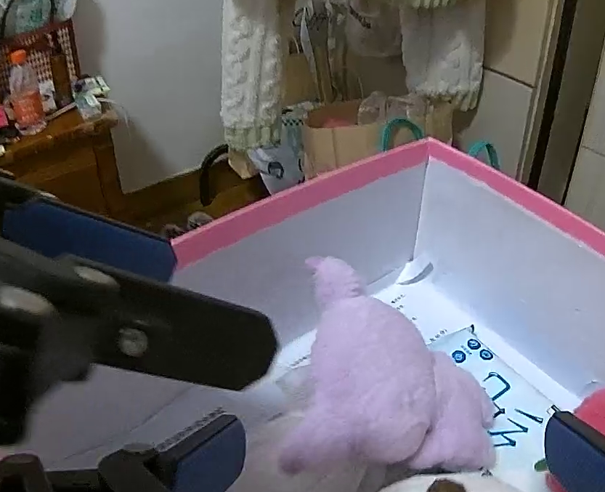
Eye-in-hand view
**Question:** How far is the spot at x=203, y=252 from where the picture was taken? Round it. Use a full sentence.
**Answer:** Looking through the camera, the spot at x=203, y=252 is about 10 in away.

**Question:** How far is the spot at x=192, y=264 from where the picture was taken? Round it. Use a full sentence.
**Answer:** Looking through the camera, the spot at x=192, y=264 is about 10 in away.

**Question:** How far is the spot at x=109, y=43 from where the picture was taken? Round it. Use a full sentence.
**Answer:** Looking through the camera, the spot at x=109, y=43 is about 52 in away.

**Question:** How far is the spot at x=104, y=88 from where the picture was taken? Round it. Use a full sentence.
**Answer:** Looking through the camera, the spot at x=104, y=88 is about 46 in away.

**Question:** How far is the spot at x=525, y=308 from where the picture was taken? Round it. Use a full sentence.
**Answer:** Looking through the camera, the spot at x=525, y=308 is about 12 in away.

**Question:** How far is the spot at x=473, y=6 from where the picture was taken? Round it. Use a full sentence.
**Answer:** Looking through the camera, the spot at x=473, y=6 is about 41 in away.

